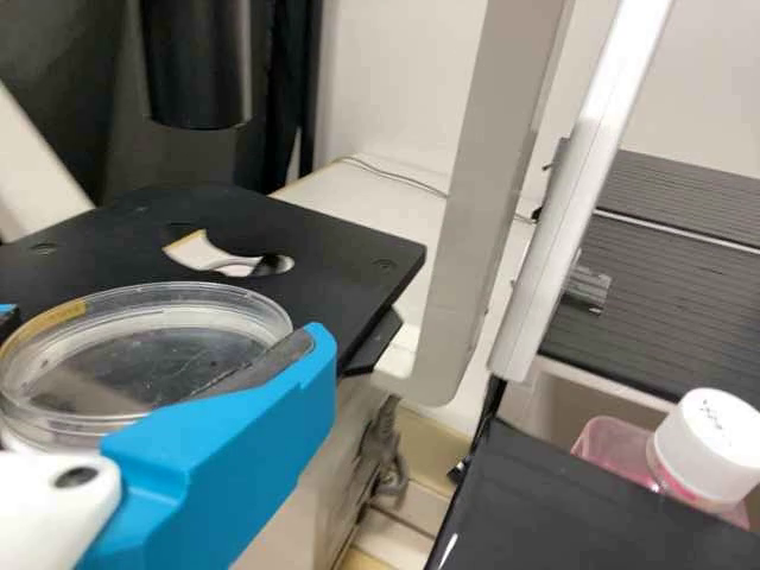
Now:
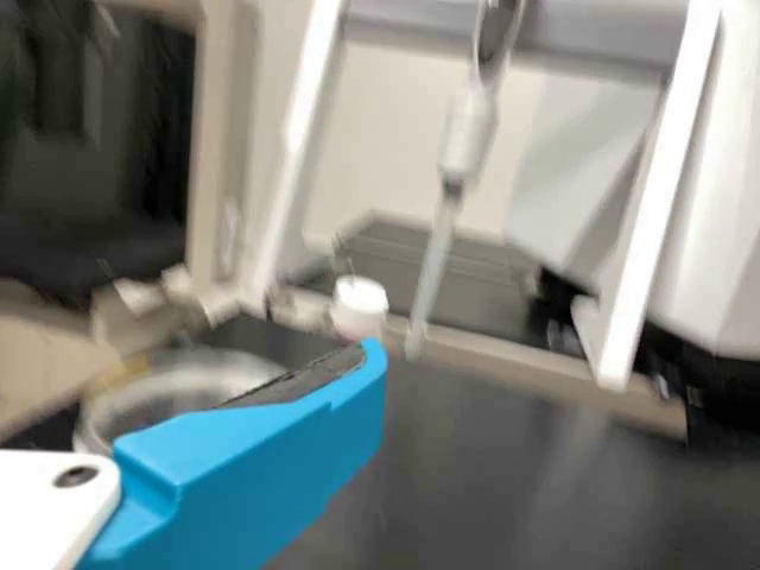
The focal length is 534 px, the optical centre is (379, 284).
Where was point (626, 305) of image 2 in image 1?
out of view
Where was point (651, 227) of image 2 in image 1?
out of view
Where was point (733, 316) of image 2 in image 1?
out of view
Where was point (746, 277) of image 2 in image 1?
out of view
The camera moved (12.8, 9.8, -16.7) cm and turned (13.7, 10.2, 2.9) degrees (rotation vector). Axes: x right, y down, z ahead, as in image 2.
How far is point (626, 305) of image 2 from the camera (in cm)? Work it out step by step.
Match in image 1: out of view, so can't triangulate
Depth by eye: about 39.5 cm
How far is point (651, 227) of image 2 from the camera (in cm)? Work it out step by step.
Match in image 1: out of view, so can't triangulate
Depth by eye: about 39.1 cm
